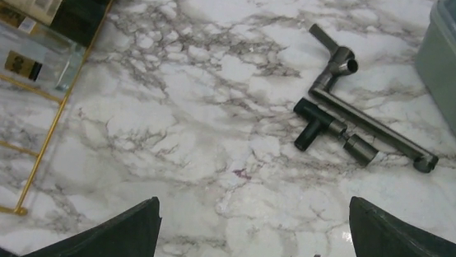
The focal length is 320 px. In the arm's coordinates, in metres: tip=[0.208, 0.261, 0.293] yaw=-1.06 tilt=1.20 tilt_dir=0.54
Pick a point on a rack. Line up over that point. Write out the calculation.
Rack: at (17, 209)
Where the gripper would land: (280, 249)
Offset right in the picture ≈ -0.356 m
Offset up in the picture ≈ 0.056 m
Picture right, in the arm's axes = (cos(yaw), sin(yaw)) = (cos(-1.06), sin(-1.06)) = (0.489, -0.872)
Picture up, in the arm's axes = (-sin(yaw), cos(yaw)) = (0.872, 0.489)
Move = offset right × picture right + offset up × picture up = -0.356 × (0.489, -0.872) + 0.056 × (0.872, 0.489) = (-0.125, 0.338) m
Target = tip + move = (0.208, 0.261) + (-0.125, 0.338) = (0.083, 0.599) m
Length of the move = √((-0.125)² + 0.338²) = 0.360 m
Lined up before the move (within 0.02 m)? 0.360 ≥ 0.02, so no
